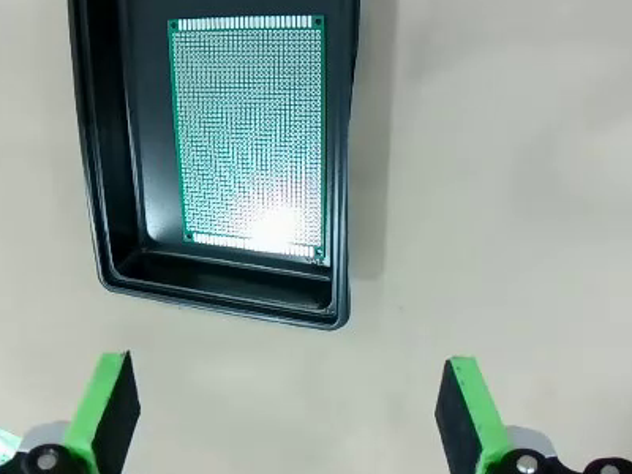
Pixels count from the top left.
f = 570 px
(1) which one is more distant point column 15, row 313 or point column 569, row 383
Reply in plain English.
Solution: It's point column 15, row 313.
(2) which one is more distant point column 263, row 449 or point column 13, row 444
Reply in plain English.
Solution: It's point column 13, row 444.
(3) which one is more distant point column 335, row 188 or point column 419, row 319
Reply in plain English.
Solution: It's point column 419, row 319.
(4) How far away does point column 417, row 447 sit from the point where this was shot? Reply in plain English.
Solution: 12.8 in, roughly.
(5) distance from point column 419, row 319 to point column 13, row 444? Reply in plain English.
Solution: They're about 26.4 in apart.
